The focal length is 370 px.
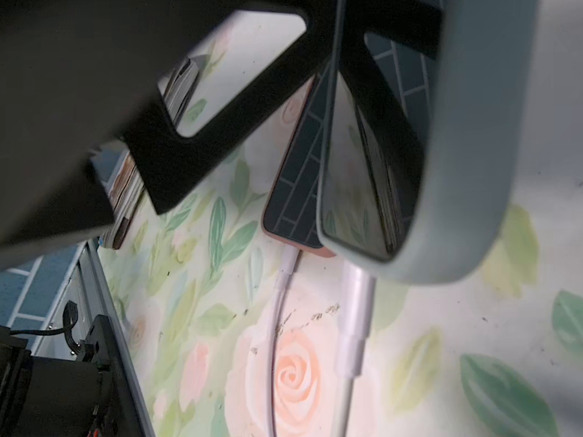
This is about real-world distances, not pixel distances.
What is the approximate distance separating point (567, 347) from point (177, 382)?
249mm

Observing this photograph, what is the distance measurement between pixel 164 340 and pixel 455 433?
0.247m

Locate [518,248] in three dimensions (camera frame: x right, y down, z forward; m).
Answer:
(0.083, 0.010, 0.128)

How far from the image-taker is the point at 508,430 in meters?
0.109

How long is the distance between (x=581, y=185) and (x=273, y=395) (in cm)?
16.6

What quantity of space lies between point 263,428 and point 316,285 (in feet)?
0.252

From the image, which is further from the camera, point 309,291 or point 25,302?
point 25,302

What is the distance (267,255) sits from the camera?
243mm

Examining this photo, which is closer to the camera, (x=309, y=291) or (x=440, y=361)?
(x=440, y=361)

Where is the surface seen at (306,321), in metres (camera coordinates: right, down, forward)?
(0.009, 0.052, 0.196)

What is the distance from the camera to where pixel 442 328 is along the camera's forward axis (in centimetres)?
13.8

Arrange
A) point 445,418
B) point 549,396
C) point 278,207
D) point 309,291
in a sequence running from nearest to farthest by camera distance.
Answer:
point 549,396, point 445,418, point 309,291, point 278,207

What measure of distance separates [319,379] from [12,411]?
0.819 feet

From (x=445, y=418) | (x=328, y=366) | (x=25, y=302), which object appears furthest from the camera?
(x=25, y=302)

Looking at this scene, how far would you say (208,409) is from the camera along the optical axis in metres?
0.234

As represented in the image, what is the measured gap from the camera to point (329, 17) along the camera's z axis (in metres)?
0.094

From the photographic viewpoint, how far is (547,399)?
0.105m

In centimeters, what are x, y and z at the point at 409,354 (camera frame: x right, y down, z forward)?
(4.9, 5.2, 14.5)

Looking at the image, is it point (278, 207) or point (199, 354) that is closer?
point (278, 207)

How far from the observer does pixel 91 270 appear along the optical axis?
20.48 inches

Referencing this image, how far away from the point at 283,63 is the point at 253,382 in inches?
6.74

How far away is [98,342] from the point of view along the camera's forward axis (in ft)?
1.271

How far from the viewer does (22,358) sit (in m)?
0.300
